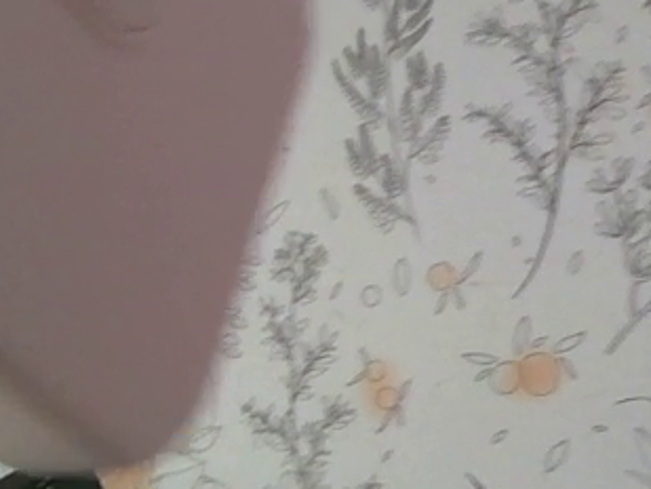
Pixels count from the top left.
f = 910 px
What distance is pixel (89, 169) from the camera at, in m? I'd say 0.078 m.
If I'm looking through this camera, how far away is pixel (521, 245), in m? Its depth is about 0.277 m.
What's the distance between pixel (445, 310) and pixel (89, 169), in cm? I get 21.2 cm.
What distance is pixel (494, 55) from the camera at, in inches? Around 11.4 in.
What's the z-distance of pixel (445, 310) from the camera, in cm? The depth is 28.1 cm.
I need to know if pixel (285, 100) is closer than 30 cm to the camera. yes
